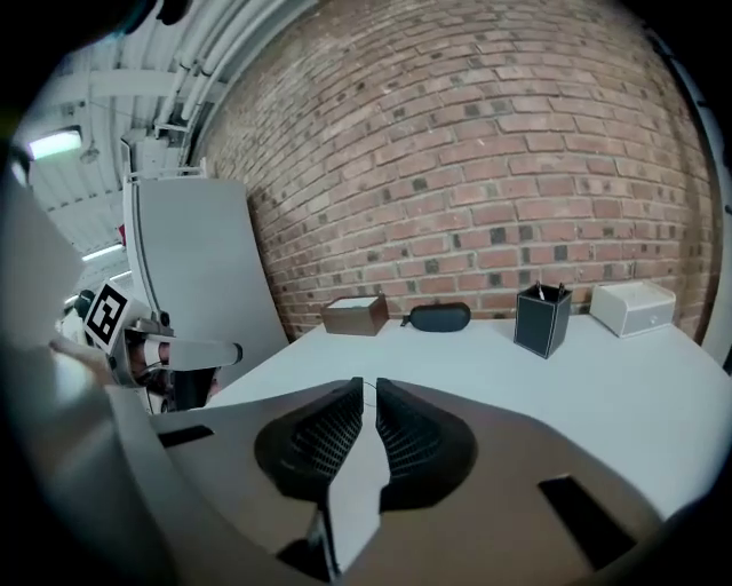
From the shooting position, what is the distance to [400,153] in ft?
1.370

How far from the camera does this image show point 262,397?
0.339 meters

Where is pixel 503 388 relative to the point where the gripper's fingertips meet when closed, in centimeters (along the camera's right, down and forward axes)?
(24.0, 11.1, 12.5)

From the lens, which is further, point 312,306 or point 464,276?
point 312,306

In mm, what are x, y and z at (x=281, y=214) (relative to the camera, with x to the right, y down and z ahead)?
(-398, -362, 699)

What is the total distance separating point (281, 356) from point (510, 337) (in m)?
0.658

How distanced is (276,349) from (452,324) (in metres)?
0.827

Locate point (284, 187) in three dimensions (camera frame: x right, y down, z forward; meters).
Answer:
(-0.373, -0.470, 0.644)

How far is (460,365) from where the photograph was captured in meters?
0.319

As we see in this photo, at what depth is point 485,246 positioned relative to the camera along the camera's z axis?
0.409 m

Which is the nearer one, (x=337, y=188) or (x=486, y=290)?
(x=486, y=290)

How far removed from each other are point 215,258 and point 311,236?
16.75 inches

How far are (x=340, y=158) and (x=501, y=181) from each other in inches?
19.70

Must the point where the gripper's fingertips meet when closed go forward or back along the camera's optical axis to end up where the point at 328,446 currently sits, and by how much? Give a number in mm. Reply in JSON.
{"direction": "back", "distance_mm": 36}

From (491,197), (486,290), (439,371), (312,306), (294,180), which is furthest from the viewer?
(312,306)

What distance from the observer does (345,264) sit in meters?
0.632

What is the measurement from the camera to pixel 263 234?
0.803 metres

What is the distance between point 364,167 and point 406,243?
0.920 ft

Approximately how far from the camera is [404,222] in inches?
19.24

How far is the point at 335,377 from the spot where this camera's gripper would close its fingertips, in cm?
31.5

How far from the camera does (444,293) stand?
0.504m

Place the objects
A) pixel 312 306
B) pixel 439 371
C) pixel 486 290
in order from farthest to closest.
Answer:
pixel 312 306 → pixel 486 290 → pixel 439 371

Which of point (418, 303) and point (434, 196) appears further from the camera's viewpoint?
point (418, 303)

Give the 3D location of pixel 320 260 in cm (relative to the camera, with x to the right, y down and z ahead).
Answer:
(-19.6, -13.6, 67.9)

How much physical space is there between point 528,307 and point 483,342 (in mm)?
137

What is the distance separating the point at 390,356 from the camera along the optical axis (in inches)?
16.18

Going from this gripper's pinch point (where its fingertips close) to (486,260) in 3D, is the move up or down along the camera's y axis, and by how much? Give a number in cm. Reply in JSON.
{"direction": "up", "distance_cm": 14.6}
